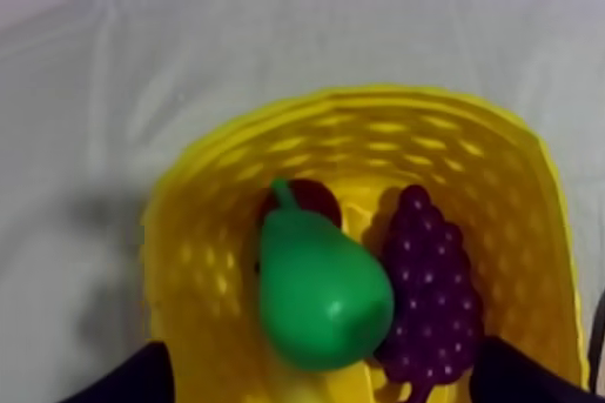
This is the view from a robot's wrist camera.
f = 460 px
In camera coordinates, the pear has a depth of 22 centimetres.
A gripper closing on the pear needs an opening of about 7 centimetres.
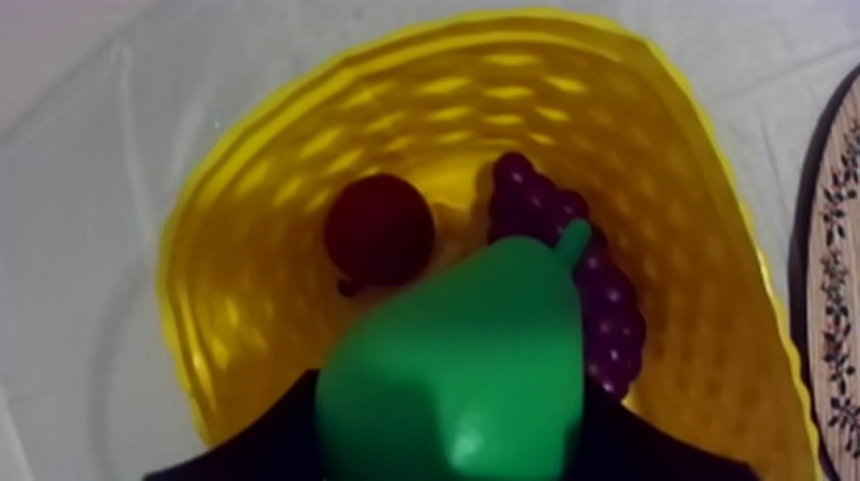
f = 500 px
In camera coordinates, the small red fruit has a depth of 21 centimetres.
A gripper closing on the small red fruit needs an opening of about 5 centimetres.
